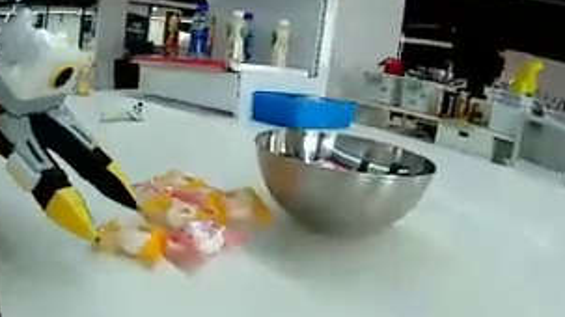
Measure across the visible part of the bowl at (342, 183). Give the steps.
True span ~ 15.9 cm
Opposite edges: (259, 168), (418, 200)
Span in pixels = sqrt((418 - 259)**2 + (200 - 168)**2) = 162 px
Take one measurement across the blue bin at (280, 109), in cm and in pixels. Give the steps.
True span ~ 31.9 cm
Opposite edges: (253, 106), (353, 117)
Span in pixels = sqrt((353 - 253)**2 + (117 - 106)**2) = 101 px
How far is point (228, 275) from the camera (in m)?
0.322
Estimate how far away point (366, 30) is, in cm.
315.8
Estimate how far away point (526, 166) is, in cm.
207.9
